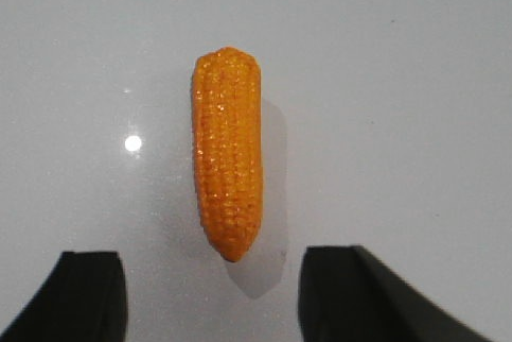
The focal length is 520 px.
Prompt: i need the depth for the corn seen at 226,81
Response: Roughly 32.2 centimetres from the viewpoint.

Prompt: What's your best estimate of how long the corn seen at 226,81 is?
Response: 13.4 centimetres.

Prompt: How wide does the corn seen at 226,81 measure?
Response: 3.9 centimetres, roughly.

